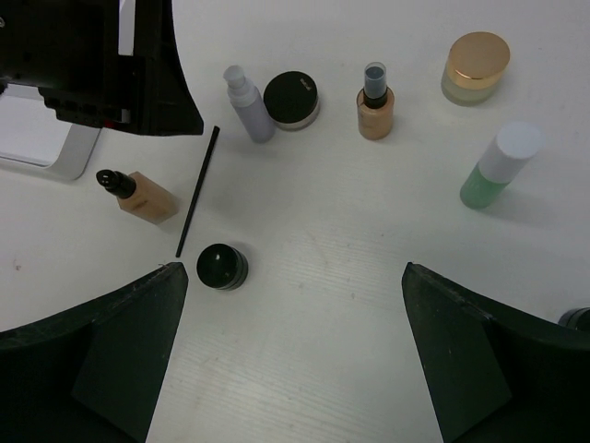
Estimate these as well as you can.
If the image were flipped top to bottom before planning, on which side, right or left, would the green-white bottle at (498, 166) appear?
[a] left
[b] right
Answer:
b
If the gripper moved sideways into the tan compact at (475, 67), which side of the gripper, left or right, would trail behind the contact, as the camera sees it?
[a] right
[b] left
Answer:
b
